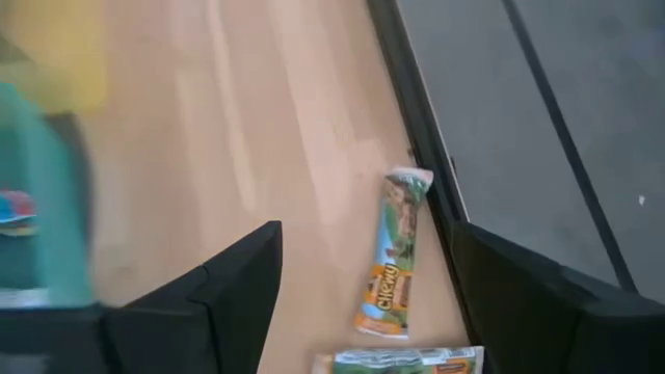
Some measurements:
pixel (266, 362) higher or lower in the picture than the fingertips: Lower.
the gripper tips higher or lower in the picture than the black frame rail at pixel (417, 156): Lower.
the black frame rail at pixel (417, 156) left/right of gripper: Right.
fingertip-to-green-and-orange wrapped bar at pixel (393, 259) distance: 16.4 centimetres.
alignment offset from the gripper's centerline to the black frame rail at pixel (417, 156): 6.9 centimetres right / 3.1 centimetres down.
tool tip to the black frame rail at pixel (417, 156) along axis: 20.6 centimetres.
